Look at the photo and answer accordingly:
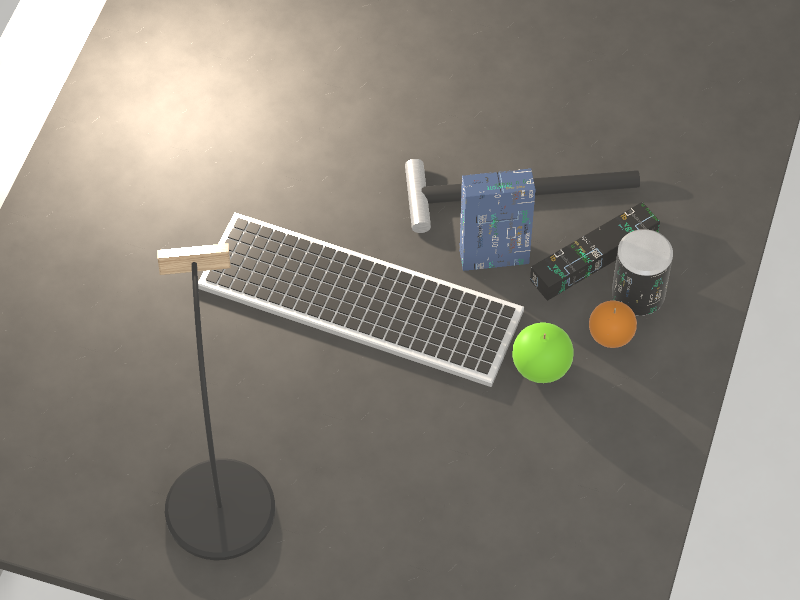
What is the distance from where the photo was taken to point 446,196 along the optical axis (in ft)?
9.78

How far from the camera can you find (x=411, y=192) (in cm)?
298.1

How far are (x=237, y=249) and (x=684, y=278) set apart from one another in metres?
0.62

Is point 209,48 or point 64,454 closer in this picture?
point 64,454

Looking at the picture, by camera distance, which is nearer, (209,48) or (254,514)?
(254,514)

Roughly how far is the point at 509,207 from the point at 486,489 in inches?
14.88

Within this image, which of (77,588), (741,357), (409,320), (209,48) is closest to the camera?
(77,588)

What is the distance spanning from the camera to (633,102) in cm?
309.3

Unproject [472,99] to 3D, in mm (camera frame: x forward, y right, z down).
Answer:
(3097, 107, -295)

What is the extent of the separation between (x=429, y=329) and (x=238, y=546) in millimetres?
409

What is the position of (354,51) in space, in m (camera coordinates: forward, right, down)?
(3.147, -0.068, -0.371)

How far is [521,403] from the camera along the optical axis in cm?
282.5

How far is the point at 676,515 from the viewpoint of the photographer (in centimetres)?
273.5

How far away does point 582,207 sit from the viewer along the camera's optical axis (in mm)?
2994

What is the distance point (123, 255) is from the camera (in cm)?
295.5

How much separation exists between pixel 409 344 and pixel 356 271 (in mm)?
141

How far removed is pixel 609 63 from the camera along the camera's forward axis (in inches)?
123.30

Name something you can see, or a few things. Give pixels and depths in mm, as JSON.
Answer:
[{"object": "box", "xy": [589, 252], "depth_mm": 2909}, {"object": "hammer", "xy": [543, 187], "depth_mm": 2986}]
